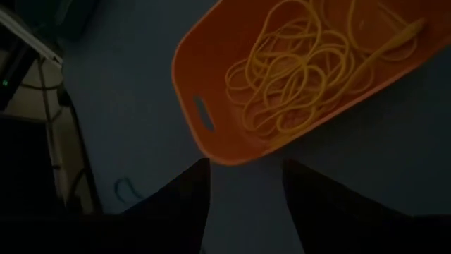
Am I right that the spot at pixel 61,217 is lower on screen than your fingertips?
Yes

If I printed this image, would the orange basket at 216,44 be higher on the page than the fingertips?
Yes

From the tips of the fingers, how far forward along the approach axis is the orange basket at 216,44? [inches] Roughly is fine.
4 in

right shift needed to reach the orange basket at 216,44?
No

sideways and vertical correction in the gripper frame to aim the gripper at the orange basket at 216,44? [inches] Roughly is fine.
1 in to the left / 2 in up

